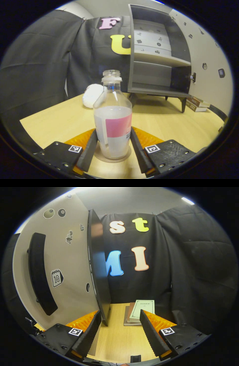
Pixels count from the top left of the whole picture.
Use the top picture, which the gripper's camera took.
How far back from the lens is the grey cabinet near x=154, y=57? Answer in mm. Tell me briefly. Estimated at 357 mm.
Depth estimate for the white fluffy ball near x=92, y=95, please. Answer in mm. Answer in a sentence. It's roughly 392 mm from the lens.
I'd like the distance from the camera to the spot at x=57, y=109. Answer in mm. Answer in a sentence. The spot at x=57, y=109 sits about 329 mm away.
What's the distance to the table near x=59, y=121 from the camera position? Answer in mm. Answer in a sentence. The camera is 231 mm from the table near x=59, y=121.
